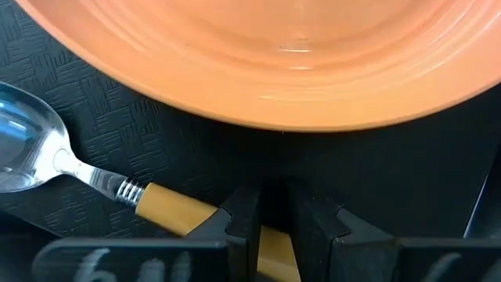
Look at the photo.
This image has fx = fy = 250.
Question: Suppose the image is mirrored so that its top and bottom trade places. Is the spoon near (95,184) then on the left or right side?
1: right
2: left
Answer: 2

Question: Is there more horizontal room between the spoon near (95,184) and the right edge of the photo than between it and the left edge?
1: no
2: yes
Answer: 2

